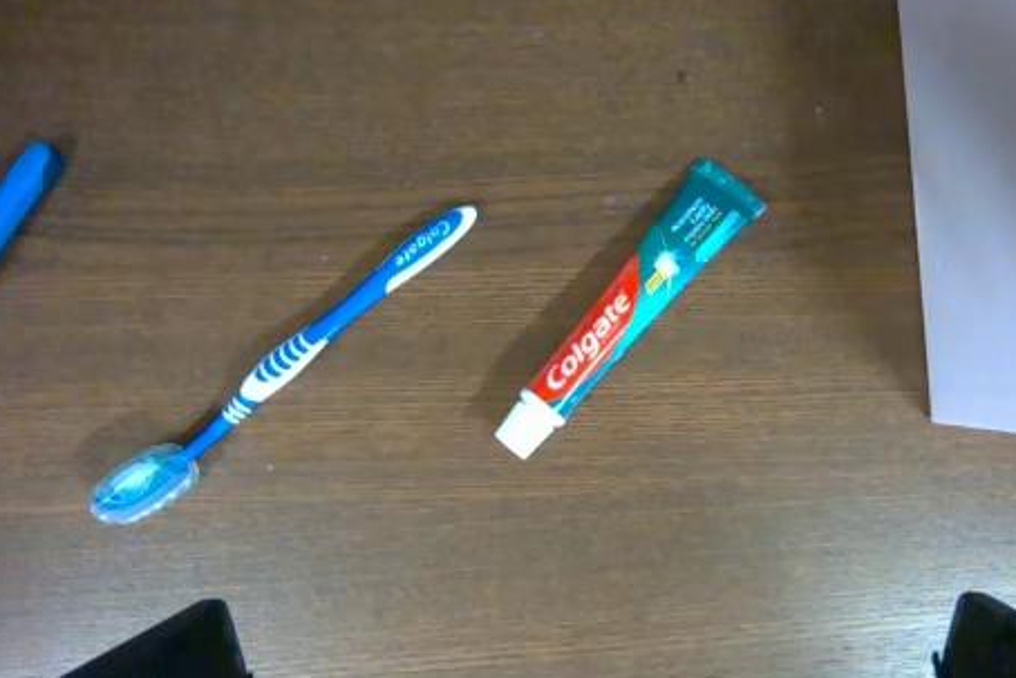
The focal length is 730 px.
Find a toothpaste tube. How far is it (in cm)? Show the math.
Position in the image: (715, 209)
Edge pixels: (497, 434), (737, 180)
Size in the image = √((737 - 497)² + (434 - 180)²) = 349 px
Real size ≈ 14.4 cm
Depth = focal length · real size / size in the image = 730 · 14.4 / 349 = 30.1 cm
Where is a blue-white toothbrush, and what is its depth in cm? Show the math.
Position in the image: (153, 479)
Edge pixels: (101, 520), (471, 228)
Size in the image = √((471 - 101)² + (520 - 228)²) = 471 px
Real size ≈ 18.4 cm
Depth = focal length · real size / size in the image = 730 · 18.4 / 471 = 28.5 cm
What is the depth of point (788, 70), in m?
0.31
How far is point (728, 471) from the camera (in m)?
0.31
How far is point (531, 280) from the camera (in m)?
0.30
